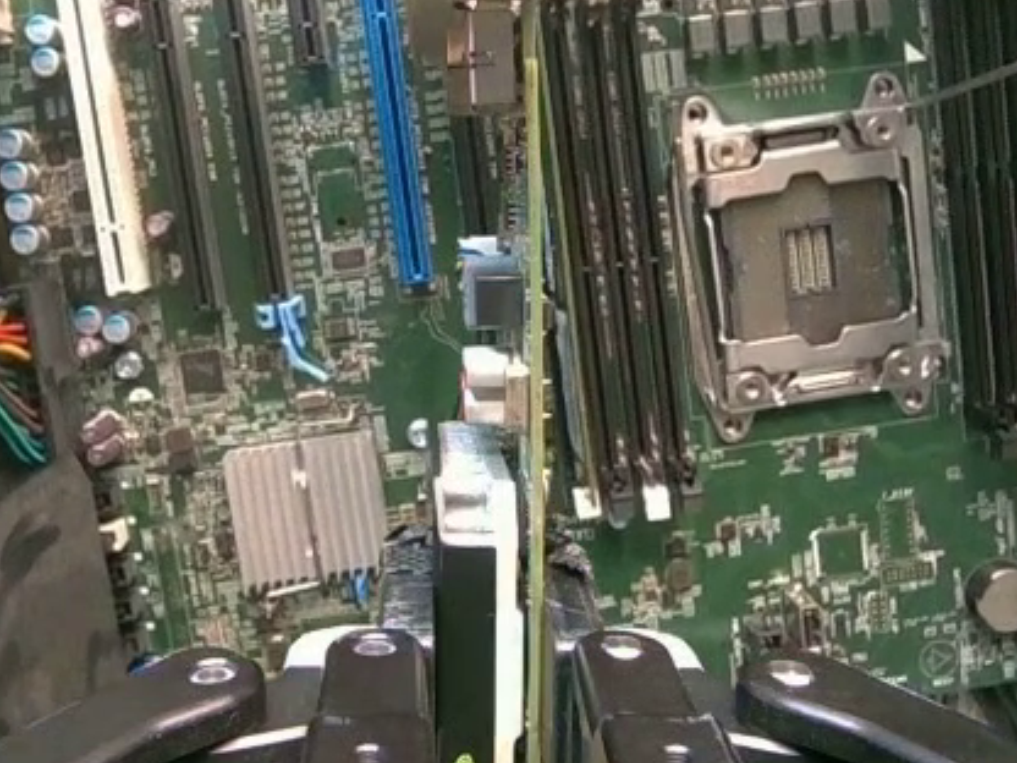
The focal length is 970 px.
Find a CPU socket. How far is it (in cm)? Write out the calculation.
Pixel: (805, 211)
Edge pixels: (792, 119), (826, 400)
Apparent span = sqrt((826 - 792)^2 + (400 - 119)^2) = 283 px
Real span: about 8.4 cm
Depth = focal length * real span / apparent span = 970 * 8.4 / 283 = 28.8 cm
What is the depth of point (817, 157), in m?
0.278
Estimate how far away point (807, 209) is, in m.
0.282
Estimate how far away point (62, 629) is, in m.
0.232
